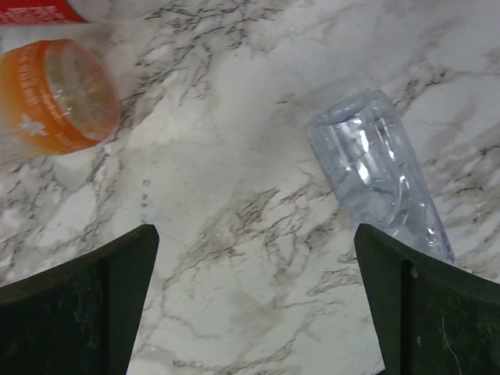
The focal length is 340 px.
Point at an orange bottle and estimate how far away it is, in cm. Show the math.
Pixel: (29, 107)
Edges: (8, 52), (30, 157)
Apparent span = sqrt((30 - 8)^2 + (157 - 52)^2) = 107 px
Actual span ≈ 5.9 cm
Distance = focal length * actual span / apparent span = 340 * 5.9 / 107 = 18.7 cm
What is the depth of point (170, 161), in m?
0.25
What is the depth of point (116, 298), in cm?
10.8
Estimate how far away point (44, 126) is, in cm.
18.4
